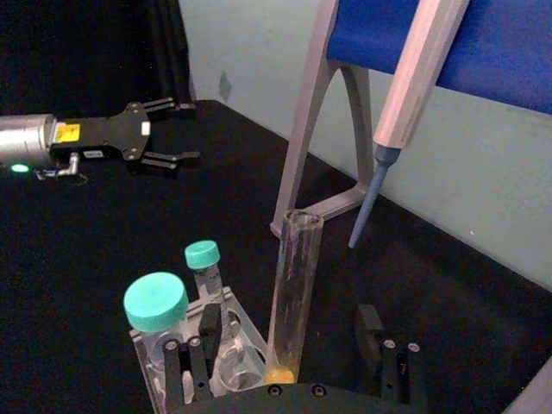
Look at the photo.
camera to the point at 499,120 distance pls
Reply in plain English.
The z-distance from the camera to the point at 499,120 is 32.9 cm.
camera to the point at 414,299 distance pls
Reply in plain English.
The z-distance from the camera to the point at 414,299 is 33.7 cm.
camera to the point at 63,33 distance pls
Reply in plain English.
The z-distance from the camera to the point at 63,33 is 77.0 cm.
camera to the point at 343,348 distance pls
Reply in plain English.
The z-distance from the camera to the point at 343,348 is 29.8 cm.
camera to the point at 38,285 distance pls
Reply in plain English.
The z-distance from the camera to the point at 38,285 is 36.2 cm.
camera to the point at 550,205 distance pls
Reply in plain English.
The z-distance from the camera to the point at 550,205 is 31.9 cm.
